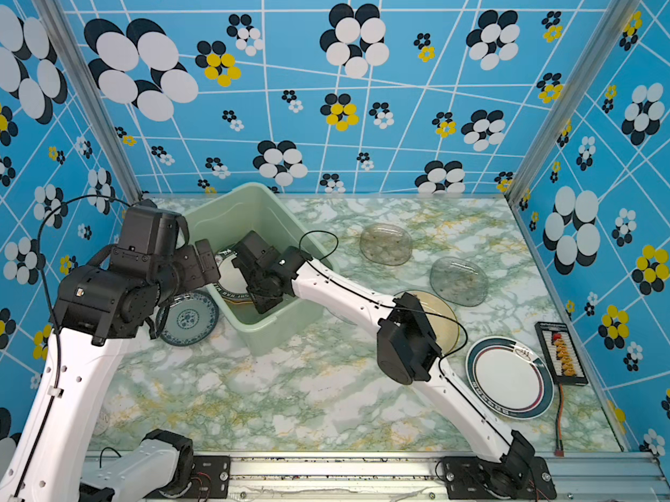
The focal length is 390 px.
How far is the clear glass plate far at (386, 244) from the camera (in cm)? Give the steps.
True size ≈ 15.3 cm
Opposite edges: (359, 244), (413, 244)
Apparent size = 413 - 359 = 54 px
Depth = focal length × true size / apparent size = 390 × 15.3 / 54 = 110.5 cm
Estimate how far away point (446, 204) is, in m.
1.21
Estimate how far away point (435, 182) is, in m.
1.23
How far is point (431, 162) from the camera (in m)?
1.18
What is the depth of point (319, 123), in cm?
107.6
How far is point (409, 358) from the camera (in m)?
0.61
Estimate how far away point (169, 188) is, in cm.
125.5
